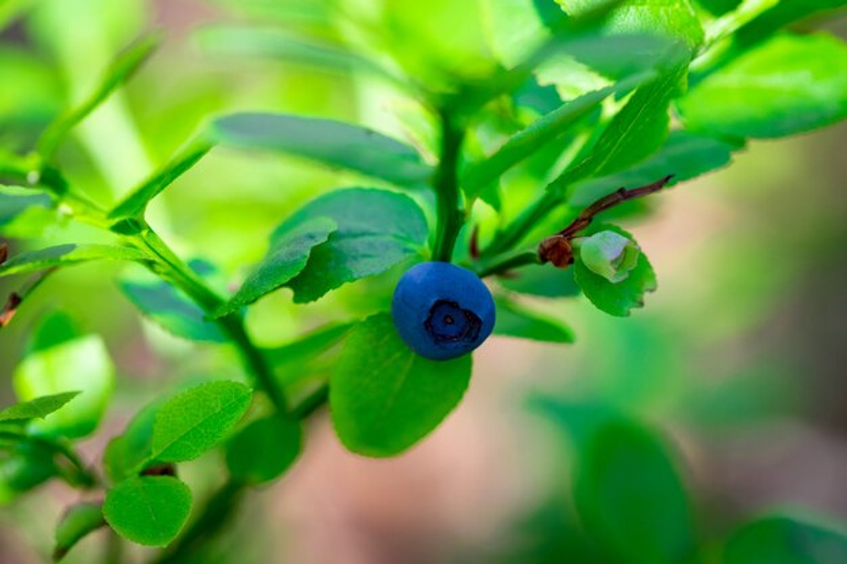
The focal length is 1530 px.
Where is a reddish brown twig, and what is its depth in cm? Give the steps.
Position in the image: (564, 237)
Edge pixels: (539, 257), (673, 175)
Apparent span = √((673 - 539)² + (257 - 175)²) = 157 px
Physical span ≈ 1.2 cm
Distance = focal length × physical span / apparent span = 1530 × 1.2 / 157 = 11.7 cm
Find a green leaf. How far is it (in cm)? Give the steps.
Position in the image: (325, 144)
Edge pixels: (214, 122), (430, 168)
Apparent span = √((430 - 214)² + (168 - 122)²) = 221 px
Physical span ≈ 1.4 cm
Distance = focal length × physical span / apparent span = 1530 × 1.4 / 221 = 9.7 cm
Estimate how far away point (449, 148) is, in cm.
10.8
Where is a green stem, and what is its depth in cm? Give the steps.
Position in the image: (210, 307)
Edge pixels: (141, 226), (287, 409)
Apparent span = √((287 - 141)² + (409 - 226)²) = 234 px
Physical span ≈ 1.9 cm
Distance = focal length × physical span / apparent span = 1530 × 1.9 / 234 = 12.4 cm
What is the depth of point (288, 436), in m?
0.136
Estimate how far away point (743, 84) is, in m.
0.134
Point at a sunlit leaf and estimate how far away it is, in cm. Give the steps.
Position in the image: (356, 238)
Edge pixels: (287, 283), (420, 208)
Apparent span = √((420 - 287)² + (283 - 208)²) = 153 px
Physical span ≈ 1.2 cm
Distance = focal length × physical span / apparent span = 1530 × 1.2 / 153 = 12.0 cm
